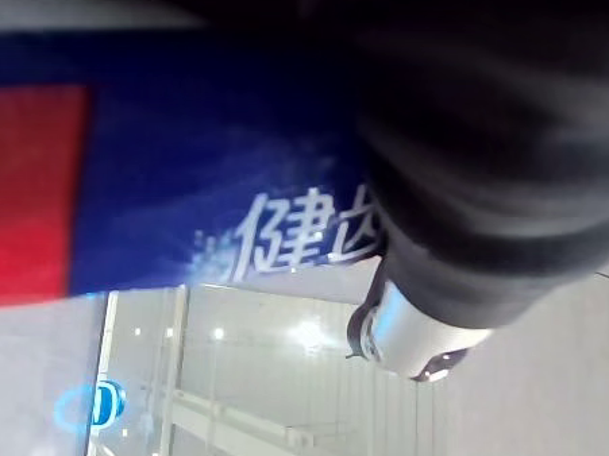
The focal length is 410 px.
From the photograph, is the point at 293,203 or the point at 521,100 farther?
the point at 293,203

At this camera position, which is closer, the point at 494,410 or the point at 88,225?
the point at 88,225

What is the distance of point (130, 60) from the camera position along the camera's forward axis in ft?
0.234

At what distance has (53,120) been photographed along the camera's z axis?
6.7cm

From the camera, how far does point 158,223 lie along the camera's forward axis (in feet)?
0.309

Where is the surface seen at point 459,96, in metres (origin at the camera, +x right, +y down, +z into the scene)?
(0.025, -0.021, 0.067)

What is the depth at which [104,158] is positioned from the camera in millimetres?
75

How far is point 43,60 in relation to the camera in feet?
0.214

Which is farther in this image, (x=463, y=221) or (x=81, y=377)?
(x=81, y=377)

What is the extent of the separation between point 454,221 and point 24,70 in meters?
0.077

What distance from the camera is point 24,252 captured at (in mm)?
83

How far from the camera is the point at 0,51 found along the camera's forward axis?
0.063 metres

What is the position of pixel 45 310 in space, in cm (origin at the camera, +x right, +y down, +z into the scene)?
(-24.8, 8.0, 39.5)

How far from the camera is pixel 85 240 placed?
8.6 cm

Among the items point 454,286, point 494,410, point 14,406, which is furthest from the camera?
point 494,410

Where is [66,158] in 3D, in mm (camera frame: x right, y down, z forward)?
(-40, -12, 71)

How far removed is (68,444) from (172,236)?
412mm

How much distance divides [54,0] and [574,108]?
8.1 centimetres

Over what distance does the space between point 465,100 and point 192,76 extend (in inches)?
1.99

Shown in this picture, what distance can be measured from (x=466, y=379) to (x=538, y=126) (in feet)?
2.323

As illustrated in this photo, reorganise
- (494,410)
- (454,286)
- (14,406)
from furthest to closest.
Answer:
(494,410) > (14,406) > (454,286)

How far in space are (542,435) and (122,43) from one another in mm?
935

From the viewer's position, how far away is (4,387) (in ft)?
1.204
